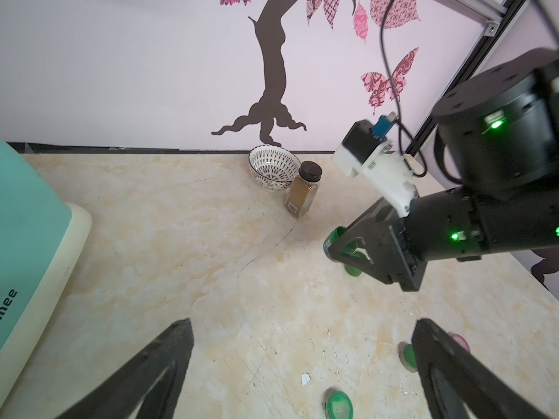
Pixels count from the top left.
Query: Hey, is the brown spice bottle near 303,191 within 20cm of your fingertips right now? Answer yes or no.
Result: No.
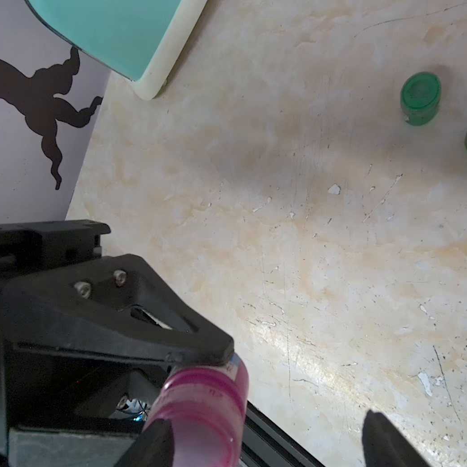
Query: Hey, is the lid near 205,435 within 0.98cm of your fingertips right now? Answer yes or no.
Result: No.
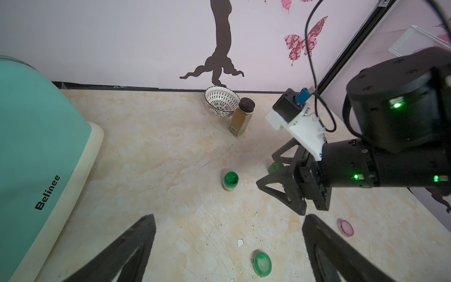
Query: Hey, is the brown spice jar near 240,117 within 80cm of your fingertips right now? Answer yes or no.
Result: Yes.
